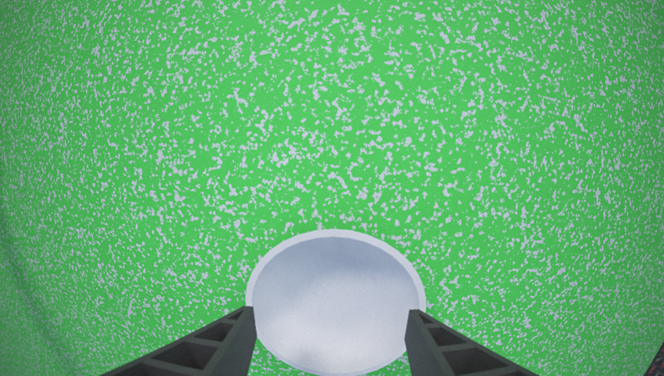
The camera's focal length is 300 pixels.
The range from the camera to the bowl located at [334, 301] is 0.14 m.
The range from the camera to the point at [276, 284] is 0.14 m.
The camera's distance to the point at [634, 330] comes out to 0.14 m.
